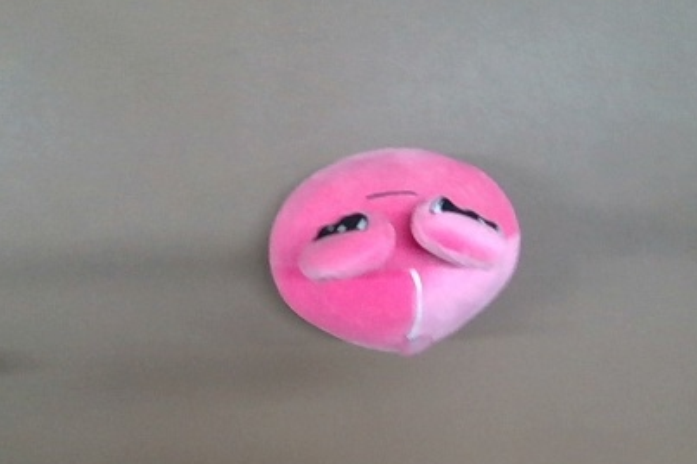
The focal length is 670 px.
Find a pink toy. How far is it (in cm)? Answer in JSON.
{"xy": [393, 243], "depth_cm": 40.6}
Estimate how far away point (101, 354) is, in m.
0.629
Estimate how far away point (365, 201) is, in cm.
45.3
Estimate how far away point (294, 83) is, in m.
0.564
